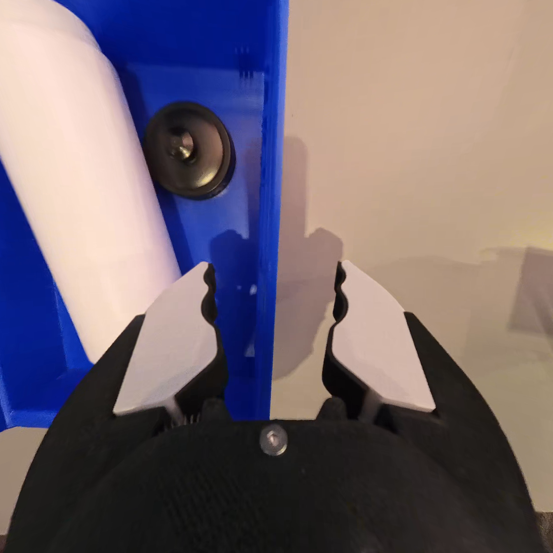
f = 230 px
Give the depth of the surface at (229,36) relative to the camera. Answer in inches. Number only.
6
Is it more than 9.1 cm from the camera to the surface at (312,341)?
yes
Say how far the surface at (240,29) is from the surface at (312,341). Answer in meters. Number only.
0.23
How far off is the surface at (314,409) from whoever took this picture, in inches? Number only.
10
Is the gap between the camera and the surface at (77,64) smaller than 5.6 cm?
no
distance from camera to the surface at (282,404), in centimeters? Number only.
24
